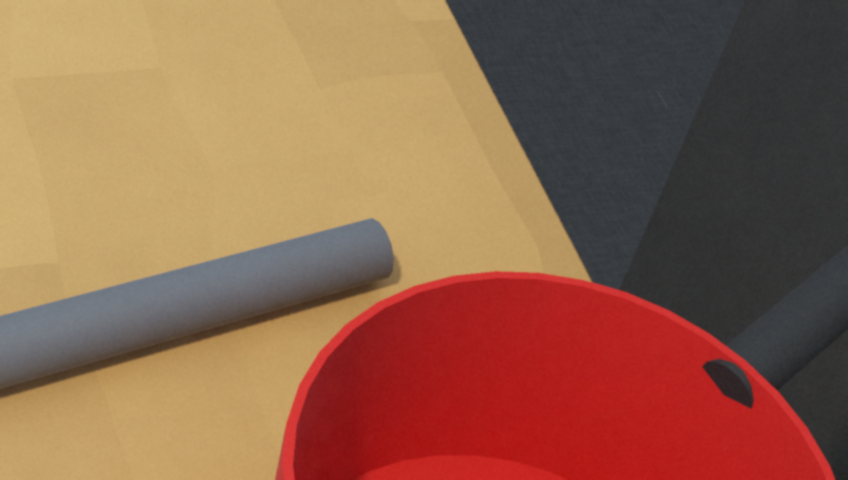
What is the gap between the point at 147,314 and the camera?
58.1 centimetres

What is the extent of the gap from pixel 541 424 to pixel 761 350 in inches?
3.51

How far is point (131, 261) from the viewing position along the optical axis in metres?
0.627

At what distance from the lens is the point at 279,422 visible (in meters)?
0.588

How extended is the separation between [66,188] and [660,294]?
0.496 meters

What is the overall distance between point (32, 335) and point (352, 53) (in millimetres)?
242

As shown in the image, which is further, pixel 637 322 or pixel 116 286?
pixel 116 286

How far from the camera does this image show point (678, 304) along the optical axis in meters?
1.024

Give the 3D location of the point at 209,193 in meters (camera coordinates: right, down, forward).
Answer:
(-0.087, -0.019, 0.662)

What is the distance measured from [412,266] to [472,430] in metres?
0.099

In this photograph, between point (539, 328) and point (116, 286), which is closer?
point (539, 328)

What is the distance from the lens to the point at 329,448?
540mm

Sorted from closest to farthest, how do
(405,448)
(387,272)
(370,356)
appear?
(370,356) → (405,448) → (387,272)

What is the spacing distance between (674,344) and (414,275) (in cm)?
14.8

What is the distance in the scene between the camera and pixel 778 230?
3.004 feet

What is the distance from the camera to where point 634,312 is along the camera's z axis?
1.753 ft

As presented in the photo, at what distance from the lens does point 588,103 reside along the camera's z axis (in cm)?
206.0

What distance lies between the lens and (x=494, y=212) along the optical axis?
691mm

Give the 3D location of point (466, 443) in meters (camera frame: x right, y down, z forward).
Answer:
(0.015, 0.073, 0.585)

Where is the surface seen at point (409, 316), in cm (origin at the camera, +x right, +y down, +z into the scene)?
(-0.5, 2.4, 52.1)

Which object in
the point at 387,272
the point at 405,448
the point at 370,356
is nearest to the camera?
the point at 370,356

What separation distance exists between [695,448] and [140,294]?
0.201 m

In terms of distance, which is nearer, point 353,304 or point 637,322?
point 637,322
